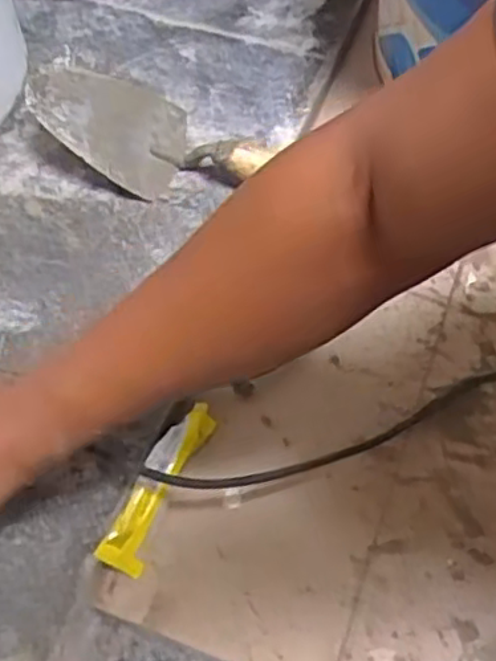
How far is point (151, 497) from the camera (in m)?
0.507
